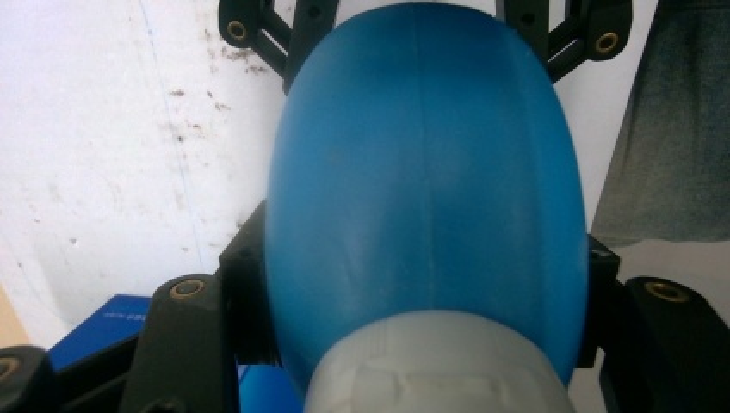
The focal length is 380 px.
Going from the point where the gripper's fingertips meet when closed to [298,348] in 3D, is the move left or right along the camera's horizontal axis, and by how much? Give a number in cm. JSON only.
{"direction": "left", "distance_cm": 2.2}

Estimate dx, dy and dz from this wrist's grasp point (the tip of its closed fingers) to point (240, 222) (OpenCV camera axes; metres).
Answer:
(-0.107, 0.005, 0.178)

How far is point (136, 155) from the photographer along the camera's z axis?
0.276 meters

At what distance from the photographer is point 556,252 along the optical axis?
0.065 m

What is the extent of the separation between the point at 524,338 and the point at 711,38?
38.3cm

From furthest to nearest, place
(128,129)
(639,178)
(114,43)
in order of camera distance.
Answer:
(639,178), (128,129), (114,43)

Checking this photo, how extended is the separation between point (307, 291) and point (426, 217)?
2.5cm

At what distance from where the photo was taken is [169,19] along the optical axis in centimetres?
23.3

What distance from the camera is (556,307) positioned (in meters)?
0.066

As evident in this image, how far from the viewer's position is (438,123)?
65 millimetres

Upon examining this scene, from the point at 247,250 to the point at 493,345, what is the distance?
0.175 feet

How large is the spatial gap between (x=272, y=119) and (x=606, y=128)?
0.215 meters

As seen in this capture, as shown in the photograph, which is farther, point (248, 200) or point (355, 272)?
point (248, 200)

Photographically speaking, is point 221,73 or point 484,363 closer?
point 484,363

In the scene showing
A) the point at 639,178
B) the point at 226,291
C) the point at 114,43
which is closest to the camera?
the point at 226,291

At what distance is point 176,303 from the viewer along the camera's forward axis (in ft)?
0.227

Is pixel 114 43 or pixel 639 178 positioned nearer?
pixel 114 43

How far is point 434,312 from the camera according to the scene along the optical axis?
0.200ft

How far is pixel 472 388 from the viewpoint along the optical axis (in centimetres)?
4.8

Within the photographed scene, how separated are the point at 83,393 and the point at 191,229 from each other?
0.249m

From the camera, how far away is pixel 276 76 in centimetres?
24.1

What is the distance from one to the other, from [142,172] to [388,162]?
10.95 inches

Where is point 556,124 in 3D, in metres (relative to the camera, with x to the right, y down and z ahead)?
(0.035, -0.015, 0.068)

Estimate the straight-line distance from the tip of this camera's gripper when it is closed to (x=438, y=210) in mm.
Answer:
50

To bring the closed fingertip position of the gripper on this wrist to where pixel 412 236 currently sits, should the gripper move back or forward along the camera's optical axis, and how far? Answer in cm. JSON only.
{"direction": "back", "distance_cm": 5.0}

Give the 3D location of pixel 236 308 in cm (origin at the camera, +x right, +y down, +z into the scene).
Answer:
(-2.8, 2.2, 8.1)

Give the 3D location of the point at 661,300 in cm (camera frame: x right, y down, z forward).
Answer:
(5.5, 1.7, 6.9)
